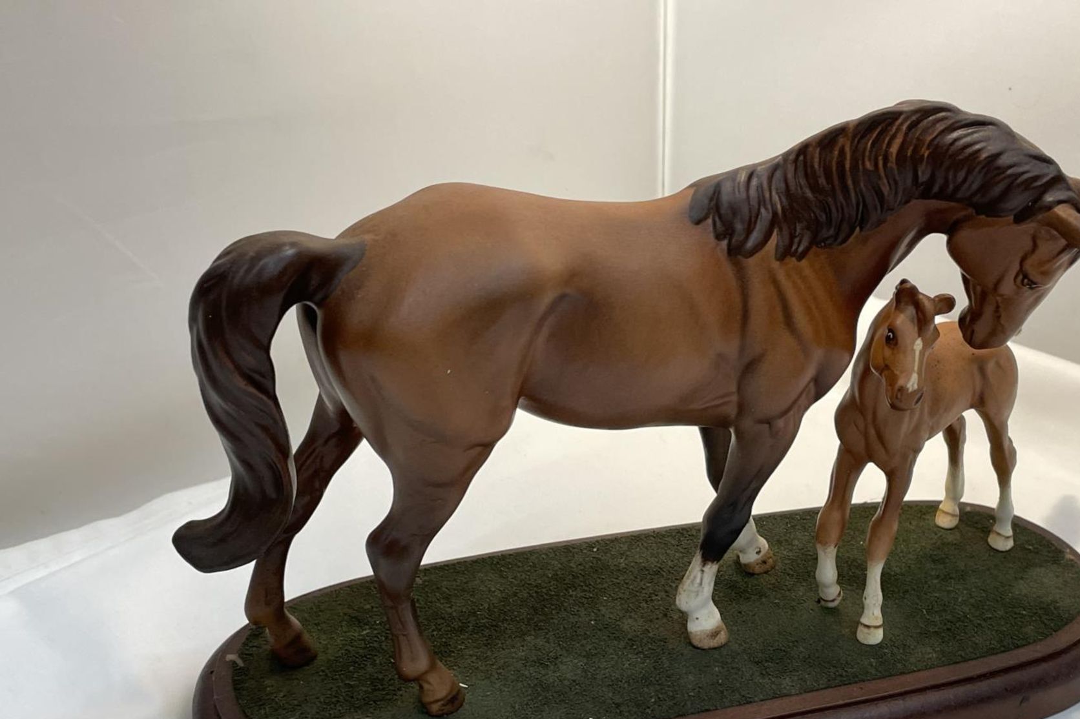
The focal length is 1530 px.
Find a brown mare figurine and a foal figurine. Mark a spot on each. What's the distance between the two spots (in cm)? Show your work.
Brown mare figurine: pixel (598, 332), depth ≈ 37.1 cm
Foal figurine: pixel (905, 424), depth ≈ 41.3 cm
Offset in the image plane ≈ 8.5 cm
Depth offset = 41.3 − 37.1 = 4.2 cm
Distance = √(offset in the image plane² + depth offset²) = √(8.5² + 4.2²) = 9.5 cm
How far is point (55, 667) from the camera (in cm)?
44.3
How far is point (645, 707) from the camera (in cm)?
40.0
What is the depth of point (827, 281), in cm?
39.0
